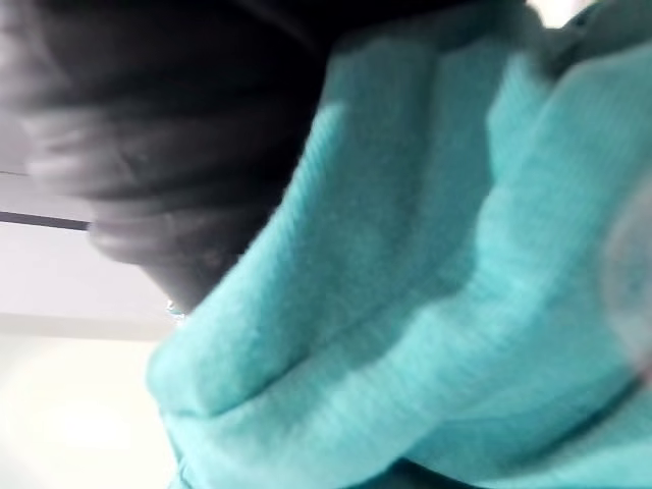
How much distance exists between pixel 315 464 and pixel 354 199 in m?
0.05

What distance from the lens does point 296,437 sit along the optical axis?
5.4 cm

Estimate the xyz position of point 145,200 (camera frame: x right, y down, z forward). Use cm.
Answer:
(-3.5, -1.1, 6.2)

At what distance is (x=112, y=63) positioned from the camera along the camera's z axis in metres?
0.05

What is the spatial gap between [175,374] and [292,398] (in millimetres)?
24

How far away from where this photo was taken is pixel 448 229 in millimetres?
51

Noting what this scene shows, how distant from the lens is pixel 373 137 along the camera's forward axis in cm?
5.0

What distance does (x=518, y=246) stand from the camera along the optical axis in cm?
4.6

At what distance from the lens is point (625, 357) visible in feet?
0.17

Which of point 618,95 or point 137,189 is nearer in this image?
point 618,95

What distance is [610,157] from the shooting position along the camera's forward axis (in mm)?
41

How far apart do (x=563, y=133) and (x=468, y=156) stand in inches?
0.49

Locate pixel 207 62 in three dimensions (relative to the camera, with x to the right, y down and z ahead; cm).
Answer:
(-1.7, -3.0, 4.8)

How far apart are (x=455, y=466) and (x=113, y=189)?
0.09 meters

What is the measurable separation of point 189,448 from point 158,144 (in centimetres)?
6.0

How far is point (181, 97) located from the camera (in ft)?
0.17

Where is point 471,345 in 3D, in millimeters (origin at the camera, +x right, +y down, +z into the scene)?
(23, 14, 47)

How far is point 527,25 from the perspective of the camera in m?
0.05
